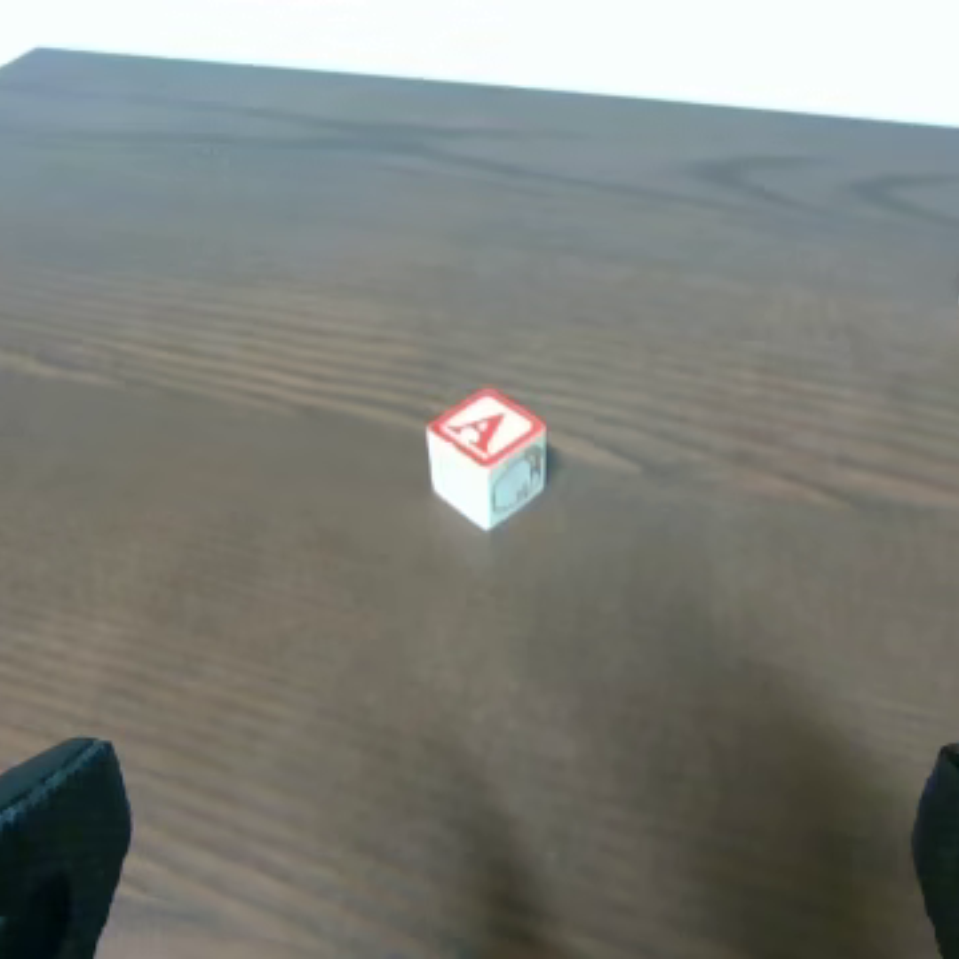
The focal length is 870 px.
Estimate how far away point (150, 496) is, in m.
0.313
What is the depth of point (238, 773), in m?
0.237
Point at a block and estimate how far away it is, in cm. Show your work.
Location: (488, 435)
Endpoints: (445, 413), (532, 500)
Span in the image = sqrt((532 - 445)**2 + (500 - 413)**2) = 123 px
Real span ~ 4.2 cm
Depth = focal length * real span / span in the image = 870 * 4.2 / 123 = 29.7 cm
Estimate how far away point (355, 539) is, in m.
0.297
